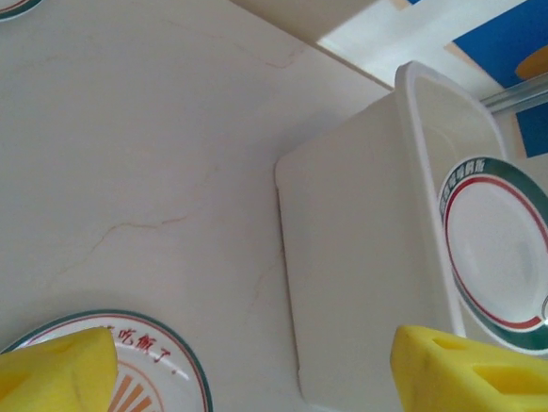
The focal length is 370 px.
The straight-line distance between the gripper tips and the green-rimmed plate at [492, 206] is 0.357 m.
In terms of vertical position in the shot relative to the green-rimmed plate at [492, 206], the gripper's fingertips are further down.
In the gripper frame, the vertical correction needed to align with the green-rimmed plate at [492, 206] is 0.081 m down.
